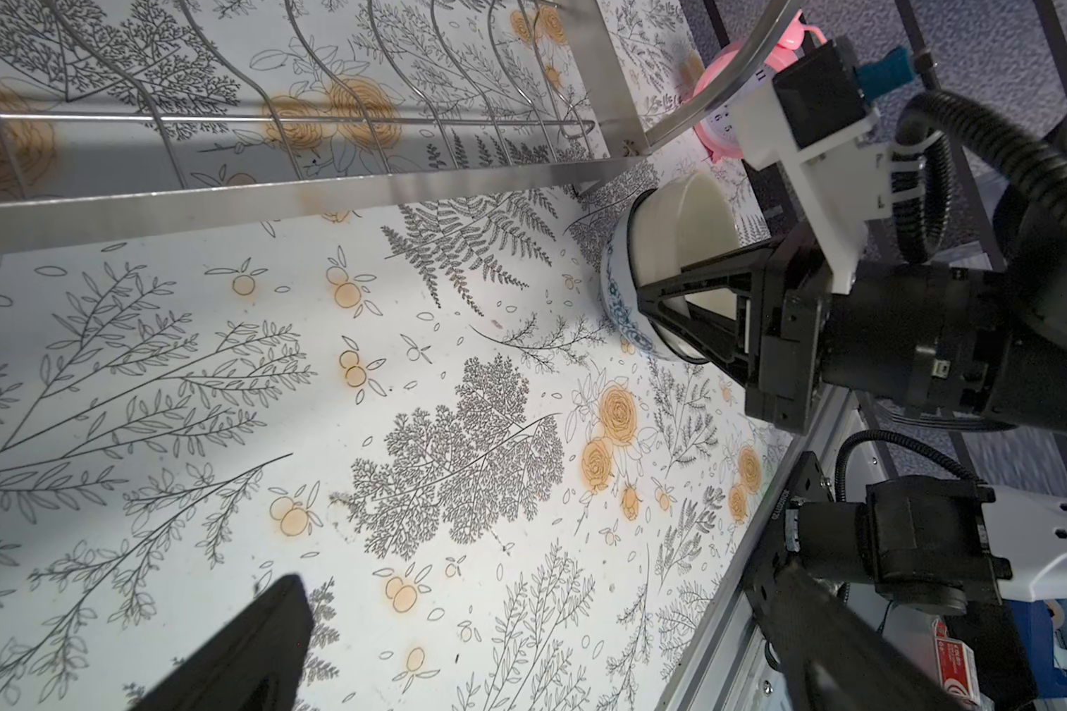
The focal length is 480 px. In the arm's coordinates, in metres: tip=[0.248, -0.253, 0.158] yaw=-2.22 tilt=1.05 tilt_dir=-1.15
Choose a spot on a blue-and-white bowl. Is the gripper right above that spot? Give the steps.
Blue-and-white bowl: at (635, 328)
Going straight down, the gripper lands at: (316, 564)
Error right in the picture ≈ 0.160 m
Error up in the picture ≈ 0.124 m
Picture right, in the arm's axes = (cos(yaw), sin(yaw)) = (cos(-2.22), sin(-2.22)) = (-0.605, -0.797)
Picture up, in the arm's axes = (-sin(yaw), cos(yaw)) = (0.797, -0.605)
Move = error right × picture right + error up × picture up = 0.160 × (-0.605, -0.797) + 0.124 × (0.797, -0.605) = (0.002, -0.203) m
Target = tip + move = (0.248, -0.253) + (0.002, -0.203) = (0.250, -0.456) m
Length of the move = √(0.002² + (-0.203)²) = 0.203 m
Lined up (within 0.02 m)? 0.203 ≥ 0.02, so no
